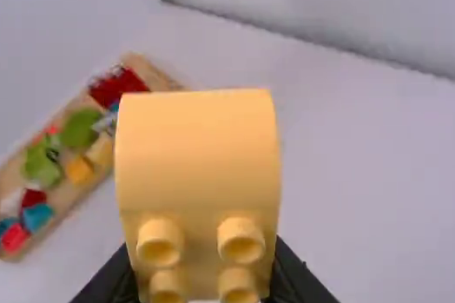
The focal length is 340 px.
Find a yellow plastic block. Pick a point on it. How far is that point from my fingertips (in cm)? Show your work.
Where the fingertips would meet: pixel (205, 254), depth ≈ 9.5 cm
Yellow plastic block: pixel (197, 154), depth ≈ 6.5 cm
Ahead = object depth - fingertip depth = 6.5 - 9.5 = -3.0 cm
Right of the fingertips ≈ -0.2 cm
Down from the fingertips ≈ -3.0 cm
Distance = √(ahead² + right² + down²) = √((-3.0)² + (-0.2)² + (-3.0)²) = 4.2 cm
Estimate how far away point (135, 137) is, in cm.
6.6
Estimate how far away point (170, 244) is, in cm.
6.4
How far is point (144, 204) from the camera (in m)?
0.064
